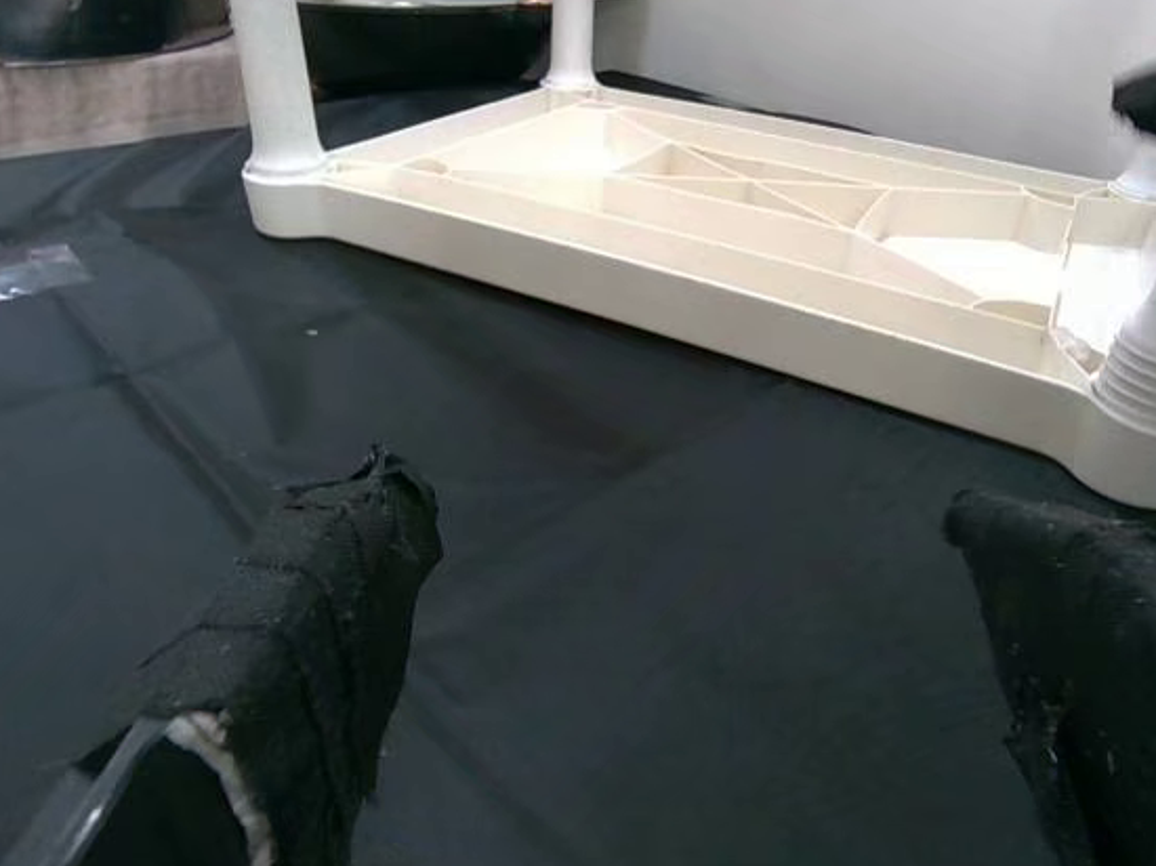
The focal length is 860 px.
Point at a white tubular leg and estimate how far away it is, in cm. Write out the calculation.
Location: (265, 17)
Opposite edges: (237, 41), (299, 34)
Size in pixels = sqrt((299 - 237)^2 + (41 - 34)^2) = 62 px
Real size: about 3.1 cm
Distance from the camera = focal length * real size / size in pixels = 860 * 3.1 / 62 = 43.0 cm
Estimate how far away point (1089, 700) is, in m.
0.077
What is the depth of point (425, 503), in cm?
9.7
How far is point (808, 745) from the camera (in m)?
0.202
